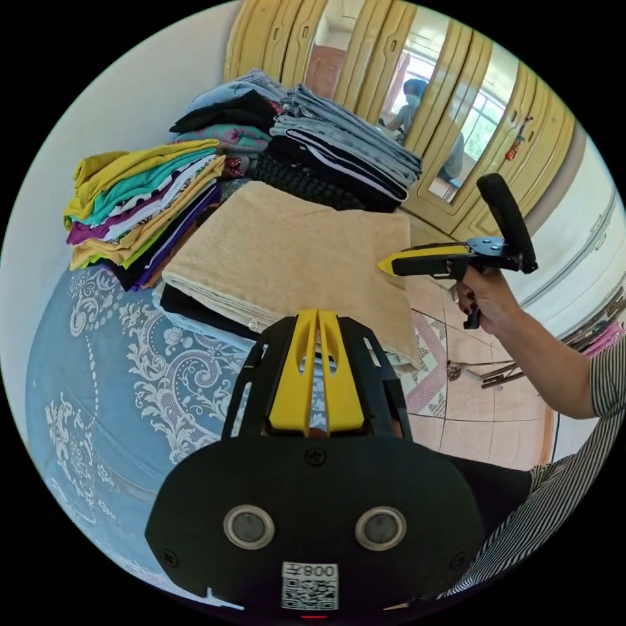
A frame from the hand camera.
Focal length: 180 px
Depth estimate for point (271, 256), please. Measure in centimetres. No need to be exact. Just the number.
23
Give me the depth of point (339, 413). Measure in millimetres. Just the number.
65
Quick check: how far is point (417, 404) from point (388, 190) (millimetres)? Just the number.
1028
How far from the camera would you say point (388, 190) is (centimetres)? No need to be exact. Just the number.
37
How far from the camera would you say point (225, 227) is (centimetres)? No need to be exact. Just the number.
22
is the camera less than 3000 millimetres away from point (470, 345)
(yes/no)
yes
